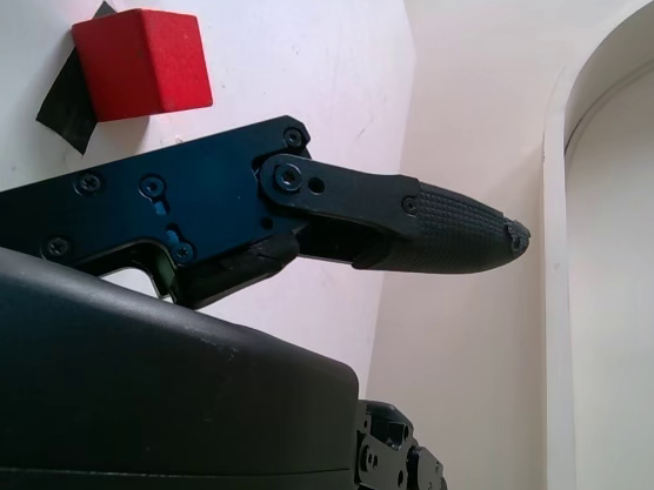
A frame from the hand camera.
- The point at [387, 139] — depth in cm? Reply in plain English.
- 65.9 cm, roughly.
- What's the camera-distance offset of the point at [527, 89] beyond the point at [355, 360] in cm? Reply in plain English.
- I'd say 11.1 cm.
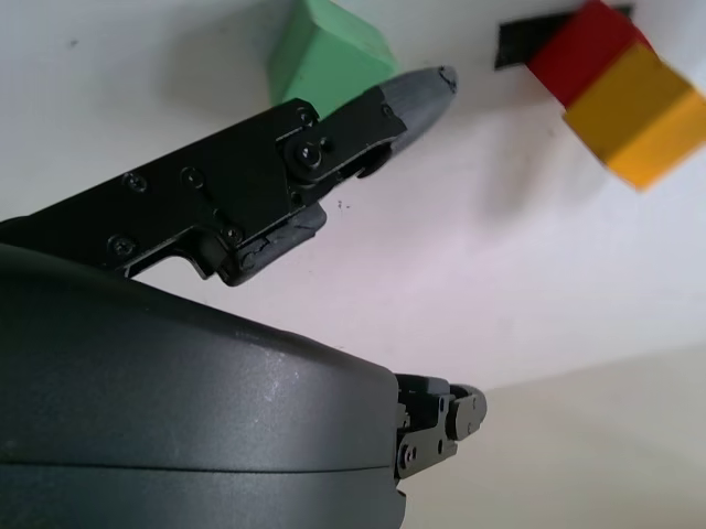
- The point at [501, 241] — depth in cm? Reply in plain English.
- 39.3 cm, roughly.
- What's the camera-distance offset of the point at [675, 313] beyond the point at [488, 56] in cm? Reply in plain English.
- I'd say 28.4 cm.
